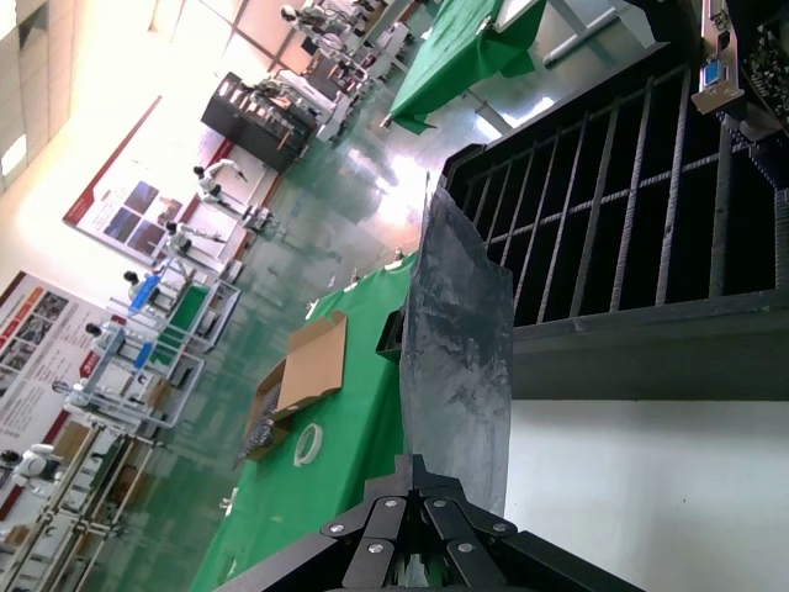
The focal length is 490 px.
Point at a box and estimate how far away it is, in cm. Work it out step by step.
Position in the image: (311, 370)
Endpoints: (252, 459), (345, 315)
Size in pixels = √((345 − 252)² + (459 − 315)²) = 171 px
True size ≈ 43.8 cm
Distance from the camera = focal length × true size ÷ size in pixels = 490 × 43.8 ÷ 171 = 125.5 cm
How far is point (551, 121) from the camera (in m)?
0.59
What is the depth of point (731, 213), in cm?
36.4
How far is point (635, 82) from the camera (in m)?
0.51
